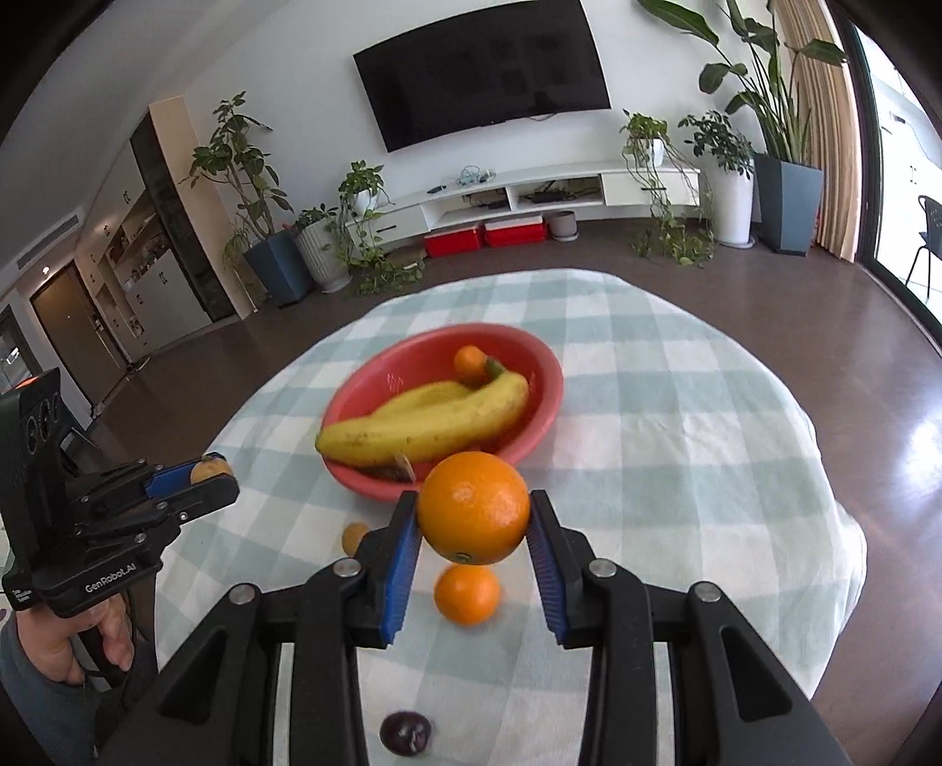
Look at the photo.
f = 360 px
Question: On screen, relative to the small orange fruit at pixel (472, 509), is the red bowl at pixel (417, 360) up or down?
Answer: Up.

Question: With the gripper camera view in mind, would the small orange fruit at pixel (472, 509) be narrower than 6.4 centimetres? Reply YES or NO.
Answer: YES.

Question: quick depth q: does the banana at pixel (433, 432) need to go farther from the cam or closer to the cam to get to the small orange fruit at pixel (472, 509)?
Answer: Closer.

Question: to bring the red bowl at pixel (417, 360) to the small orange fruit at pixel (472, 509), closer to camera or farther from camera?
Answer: Closer.

